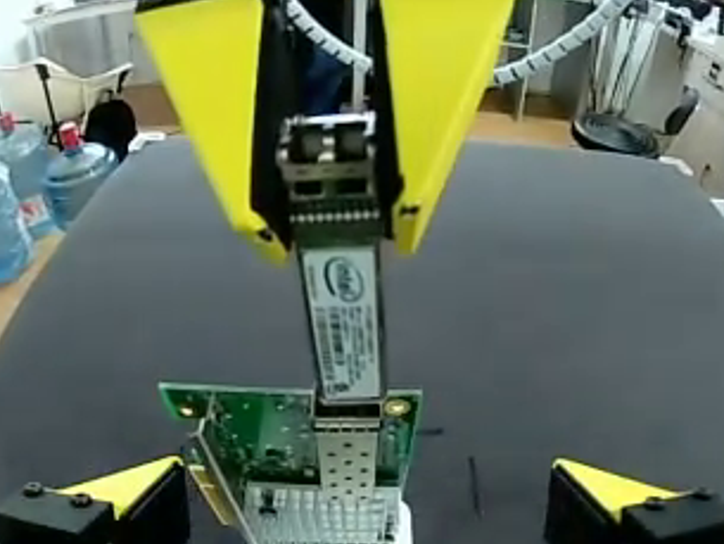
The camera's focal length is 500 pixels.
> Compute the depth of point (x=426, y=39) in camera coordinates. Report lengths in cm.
9.0 cm.
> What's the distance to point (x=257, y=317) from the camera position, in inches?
13.5 in.
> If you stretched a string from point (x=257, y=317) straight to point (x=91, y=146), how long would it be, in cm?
137.0 cm.
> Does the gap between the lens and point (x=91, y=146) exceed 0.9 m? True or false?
True.
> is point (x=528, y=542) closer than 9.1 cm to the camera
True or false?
False.
